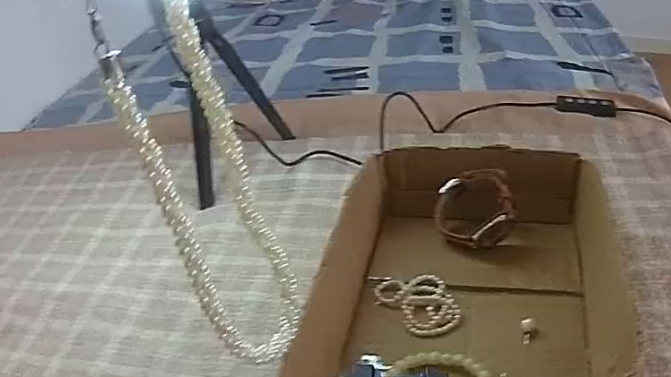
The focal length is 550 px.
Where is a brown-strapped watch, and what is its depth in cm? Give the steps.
Location: (491, 233)
Edge pixels: (469, 171), (478, 248)
Span in the image = √((478 − 469)² + (248 − 171)²) = 78 px
Physical span ≈ 6.0 cm
Distance from the camera = focal length × physical span / span in the image = 550 × 6.0 / 78 = 42.3 cm
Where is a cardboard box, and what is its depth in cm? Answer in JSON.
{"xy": [561, 274], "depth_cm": 37.7}
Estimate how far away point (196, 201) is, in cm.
50.9
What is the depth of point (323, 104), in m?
0.64
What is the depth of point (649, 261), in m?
0.38
